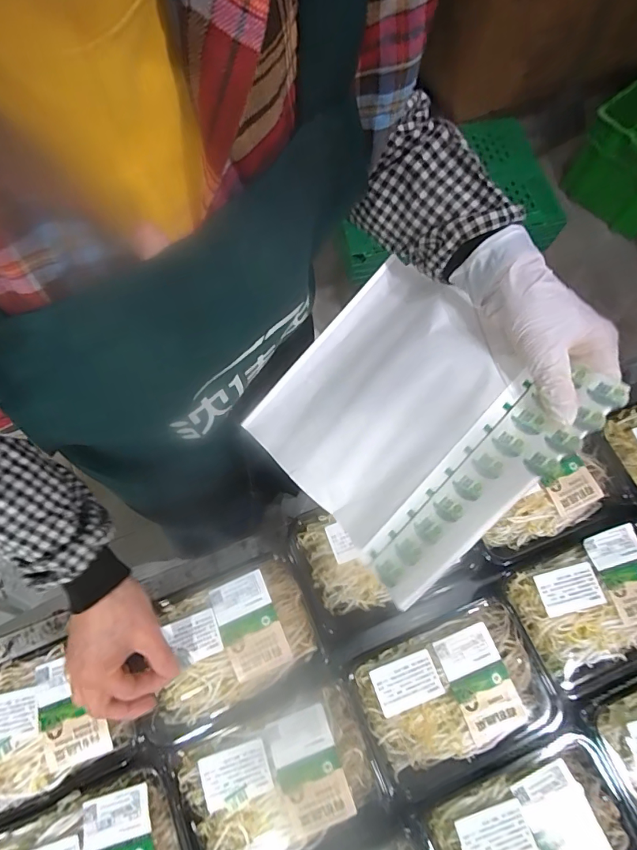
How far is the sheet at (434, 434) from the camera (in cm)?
36.1
